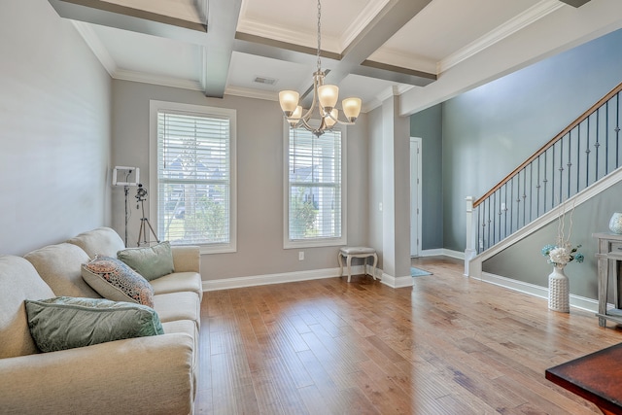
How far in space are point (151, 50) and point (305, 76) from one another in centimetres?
174

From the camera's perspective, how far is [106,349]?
1112 millimetres

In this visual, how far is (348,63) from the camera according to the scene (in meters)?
3.01

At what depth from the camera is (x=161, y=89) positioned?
3758 mm

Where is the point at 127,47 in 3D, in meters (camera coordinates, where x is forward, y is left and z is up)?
(3.00, 1.90, 1.66)

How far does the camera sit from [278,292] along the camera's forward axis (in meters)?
3.95

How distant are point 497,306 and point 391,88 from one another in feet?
10.3

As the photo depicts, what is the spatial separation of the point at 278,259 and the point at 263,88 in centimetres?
249

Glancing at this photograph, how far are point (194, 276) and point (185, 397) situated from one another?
178 cm

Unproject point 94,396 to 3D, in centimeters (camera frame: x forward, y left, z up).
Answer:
(101, 75, -66)

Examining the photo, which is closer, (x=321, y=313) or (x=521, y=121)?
(x=321, y=313)

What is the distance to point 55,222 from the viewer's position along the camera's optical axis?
2.22m

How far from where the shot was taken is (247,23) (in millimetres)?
2586

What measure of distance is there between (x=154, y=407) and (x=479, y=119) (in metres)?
6.81

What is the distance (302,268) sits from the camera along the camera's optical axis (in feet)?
14.9

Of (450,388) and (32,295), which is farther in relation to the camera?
(450,388)

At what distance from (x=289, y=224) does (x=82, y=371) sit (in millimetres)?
3445

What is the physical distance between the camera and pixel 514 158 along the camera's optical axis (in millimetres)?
5250

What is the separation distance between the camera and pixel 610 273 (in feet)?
9.75

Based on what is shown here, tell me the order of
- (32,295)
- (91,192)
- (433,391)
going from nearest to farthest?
(32,295), (433,391), (91,192)

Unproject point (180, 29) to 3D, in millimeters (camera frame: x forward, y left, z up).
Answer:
(2408, 1090, 1483)

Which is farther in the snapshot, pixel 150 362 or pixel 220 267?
pixel 220 267

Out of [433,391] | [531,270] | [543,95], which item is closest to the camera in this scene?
[433,391]
